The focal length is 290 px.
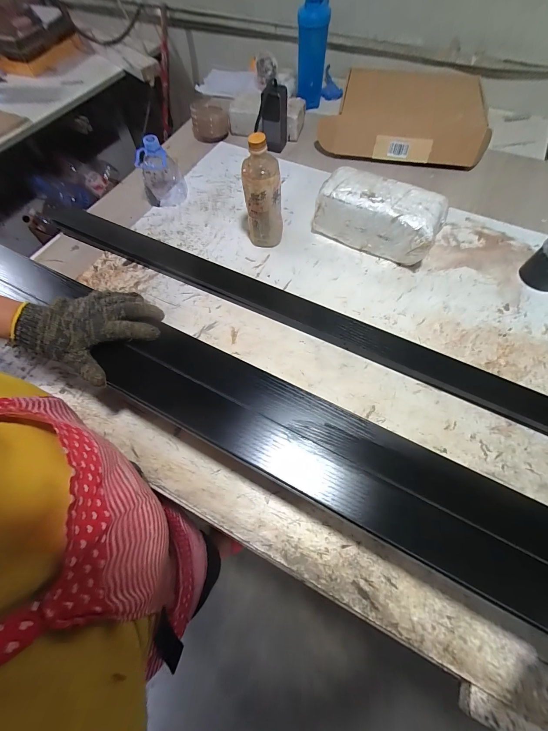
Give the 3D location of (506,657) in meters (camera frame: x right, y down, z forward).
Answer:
(0.271, 0.341, 0.333)

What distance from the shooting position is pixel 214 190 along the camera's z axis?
2.471 ft

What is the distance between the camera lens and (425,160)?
74.0 centimetres

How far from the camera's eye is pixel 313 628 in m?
1.08

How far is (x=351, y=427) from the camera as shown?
1.126 feet

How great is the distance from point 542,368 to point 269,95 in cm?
87.6

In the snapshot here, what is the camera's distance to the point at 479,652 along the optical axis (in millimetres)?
334

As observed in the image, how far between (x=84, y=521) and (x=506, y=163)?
3.718 feet

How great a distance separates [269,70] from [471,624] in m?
1.48

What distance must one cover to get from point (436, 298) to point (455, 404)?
8.71 inches

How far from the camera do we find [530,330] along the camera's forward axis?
1.752 ft

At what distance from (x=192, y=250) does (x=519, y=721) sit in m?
0.87

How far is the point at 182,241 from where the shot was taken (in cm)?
66.6

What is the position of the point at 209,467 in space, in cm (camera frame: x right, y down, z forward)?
(-9.7, 15.3, 43.1)

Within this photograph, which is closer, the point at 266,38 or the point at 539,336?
the point at 539,336

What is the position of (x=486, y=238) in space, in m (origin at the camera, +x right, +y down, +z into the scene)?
(0.478, -0.286, 0.642)

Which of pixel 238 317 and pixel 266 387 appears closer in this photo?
pixel 266 387

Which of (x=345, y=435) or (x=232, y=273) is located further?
(x=232, y=273)

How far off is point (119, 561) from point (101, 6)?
2.38 m

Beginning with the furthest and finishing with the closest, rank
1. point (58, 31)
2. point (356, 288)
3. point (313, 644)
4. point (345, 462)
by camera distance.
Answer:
1. point (58, 31)
2. point (313, 644)
3. point (356, 288)
4. point (345, 462)

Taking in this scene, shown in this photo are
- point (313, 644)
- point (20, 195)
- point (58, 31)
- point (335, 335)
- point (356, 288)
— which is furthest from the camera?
point (20, 195)

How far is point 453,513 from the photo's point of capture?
0.983ft

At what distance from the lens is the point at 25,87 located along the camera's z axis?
1.20 m
